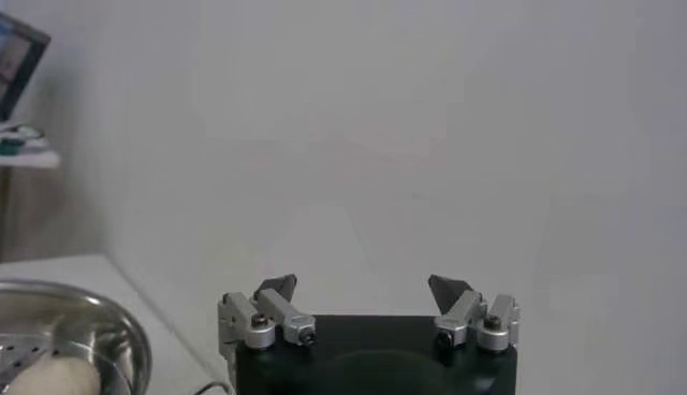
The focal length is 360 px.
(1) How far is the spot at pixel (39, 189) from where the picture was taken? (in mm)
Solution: The camera is 1134 millimetres from the spot at pixel (39, 189).
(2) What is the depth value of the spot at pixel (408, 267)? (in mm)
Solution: It's about 436 millimetres away.
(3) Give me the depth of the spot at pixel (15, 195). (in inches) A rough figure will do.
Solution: The spot at pixel (15, 195) sits about 49 inches away.
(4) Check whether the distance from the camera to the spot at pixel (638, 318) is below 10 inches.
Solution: No.
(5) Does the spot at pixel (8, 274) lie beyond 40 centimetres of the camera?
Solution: Yes.
